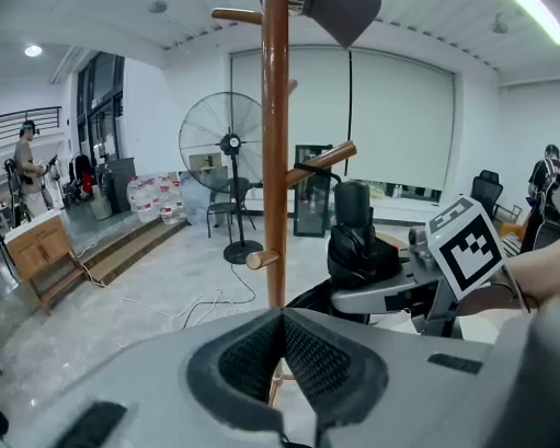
Estimate depth: pixel x=220, y=236. Report lengths in centimeters.

201 centimeters

Pixel x=393, y=234 and pixel x=149, y=288: which is further from the camera?

pixel x=393, y=234

How far does the camera sit from pixel x=372, y=179 in centimeters?

234 centimeters

Does pixel x=139, y=284 appear deeper in the image than pixel x=250, y=193? Return a boolean.

false

Estimate depth: pixel x=175, y=179. Report lengths in centimeters.

240 centimeters

What's the 3D distance pixel x=372, y=179 to pixel x=220, y=236 in centimeters?

236 centimeters

